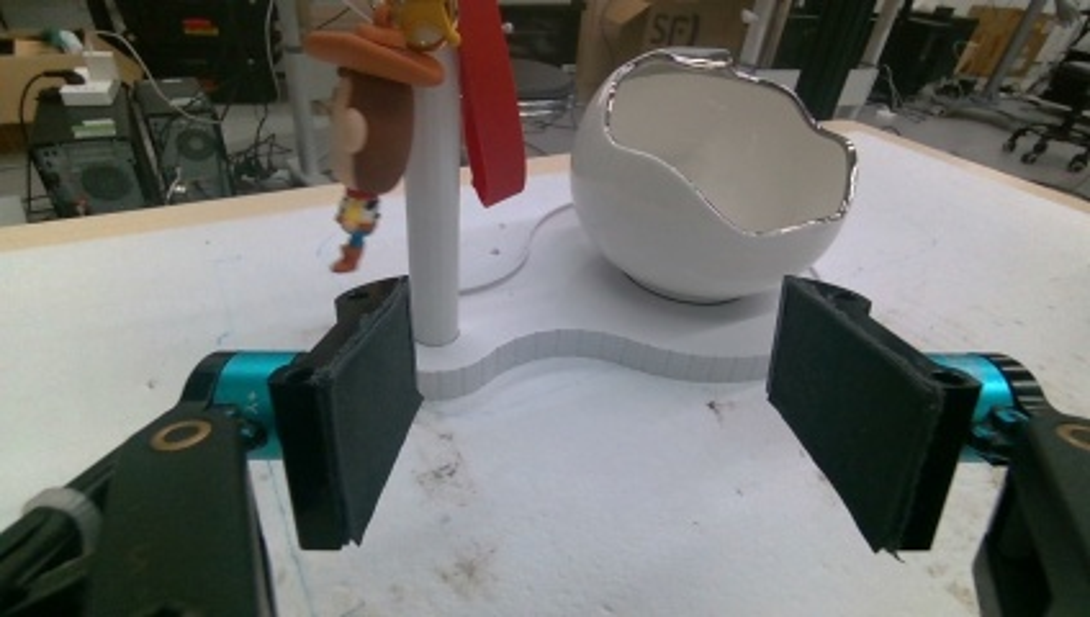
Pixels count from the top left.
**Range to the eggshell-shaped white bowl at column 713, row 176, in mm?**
The depth is 332mm.

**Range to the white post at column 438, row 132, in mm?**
The depth is 193mm.

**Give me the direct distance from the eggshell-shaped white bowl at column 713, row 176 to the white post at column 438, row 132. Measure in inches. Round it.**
I get 8in.

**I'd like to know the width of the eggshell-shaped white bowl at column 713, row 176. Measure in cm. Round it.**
Just about 12cm.

